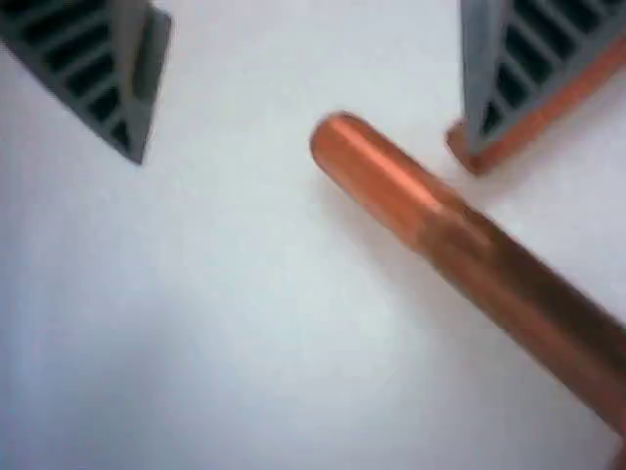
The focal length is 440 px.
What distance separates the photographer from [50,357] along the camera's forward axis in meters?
0.160

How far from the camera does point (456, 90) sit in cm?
14.7

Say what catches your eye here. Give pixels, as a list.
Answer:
- copper bolt [461,245]
